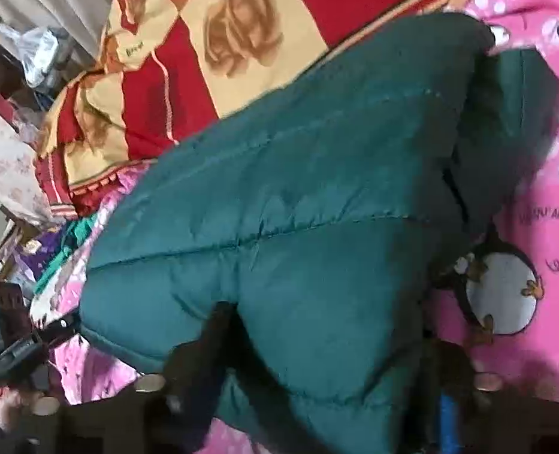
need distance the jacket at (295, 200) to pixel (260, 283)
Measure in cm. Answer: around 2.9 cm
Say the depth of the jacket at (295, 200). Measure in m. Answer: around 0.119 m
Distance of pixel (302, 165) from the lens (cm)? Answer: around 12.8 cm
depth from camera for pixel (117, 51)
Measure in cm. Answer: around 76.9 cm
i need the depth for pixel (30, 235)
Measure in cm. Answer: around 146.4 cm
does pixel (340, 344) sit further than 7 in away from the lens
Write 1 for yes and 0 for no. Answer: 0
